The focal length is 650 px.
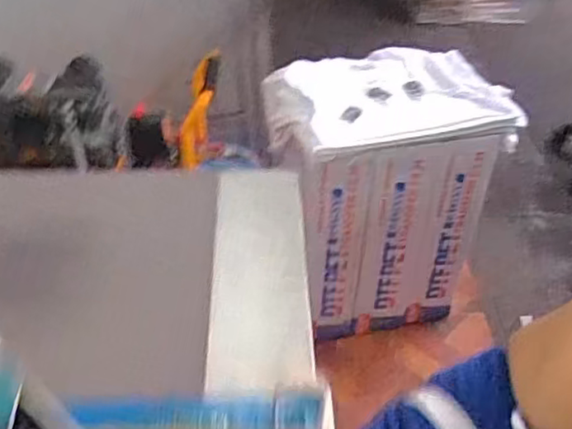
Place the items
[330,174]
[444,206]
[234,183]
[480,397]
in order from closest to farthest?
[480,397]
[234,183]
[330,174]
[444,206]

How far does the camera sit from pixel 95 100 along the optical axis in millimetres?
1333

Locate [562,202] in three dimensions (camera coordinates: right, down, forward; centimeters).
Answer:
(99.8, -4.3, 231.9)

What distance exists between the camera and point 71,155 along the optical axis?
1.40 metres

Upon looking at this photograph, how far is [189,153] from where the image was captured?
143.1 centimetres

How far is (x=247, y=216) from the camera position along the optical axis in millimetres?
854

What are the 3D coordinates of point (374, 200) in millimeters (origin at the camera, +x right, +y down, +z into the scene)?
(213, -33, 1559)

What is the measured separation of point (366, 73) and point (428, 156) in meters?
0.29

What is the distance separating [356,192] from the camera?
1532 mm

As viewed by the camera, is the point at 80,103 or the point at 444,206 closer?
the point at 80,103

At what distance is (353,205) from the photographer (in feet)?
5.13

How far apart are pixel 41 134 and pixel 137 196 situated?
57.2 centimetres

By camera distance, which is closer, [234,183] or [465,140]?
[234,183]

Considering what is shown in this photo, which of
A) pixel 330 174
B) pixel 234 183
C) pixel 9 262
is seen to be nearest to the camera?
pixel 9 262

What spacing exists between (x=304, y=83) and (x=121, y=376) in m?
0.88

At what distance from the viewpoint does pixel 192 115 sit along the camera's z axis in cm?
127.2

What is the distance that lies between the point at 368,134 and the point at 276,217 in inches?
24.28

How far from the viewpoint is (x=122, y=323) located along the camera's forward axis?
34.39 inches

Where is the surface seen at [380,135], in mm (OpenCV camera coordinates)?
(210, -175, 1436)

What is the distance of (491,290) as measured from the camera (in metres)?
2.00

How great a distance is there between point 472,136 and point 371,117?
23.6 centimetres

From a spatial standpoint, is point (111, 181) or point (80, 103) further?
point (80, 103)

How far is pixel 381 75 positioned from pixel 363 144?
0.29 meters
